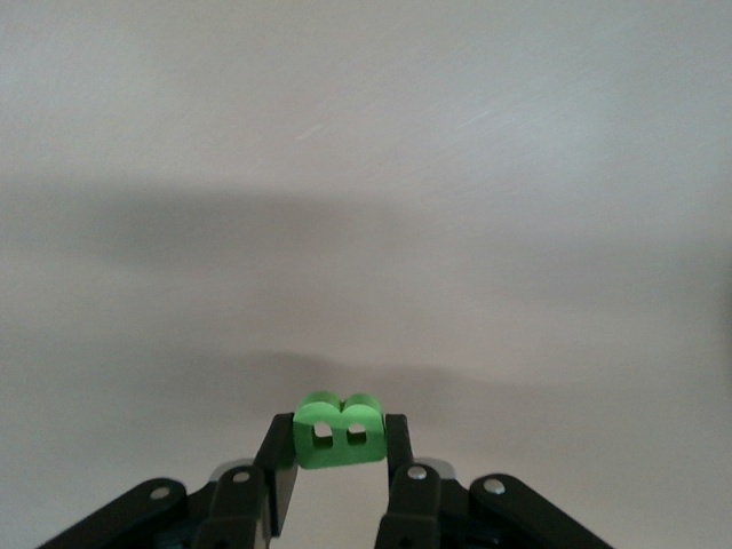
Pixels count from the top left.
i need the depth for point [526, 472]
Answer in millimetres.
~219 mm
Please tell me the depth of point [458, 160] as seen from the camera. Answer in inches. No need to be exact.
~7 in
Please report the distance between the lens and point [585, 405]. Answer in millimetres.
~211 mm
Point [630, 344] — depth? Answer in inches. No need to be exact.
~8 in
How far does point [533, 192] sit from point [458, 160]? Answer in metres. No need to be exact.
~0.04 m
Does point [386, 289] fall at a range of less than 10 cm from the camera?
nope
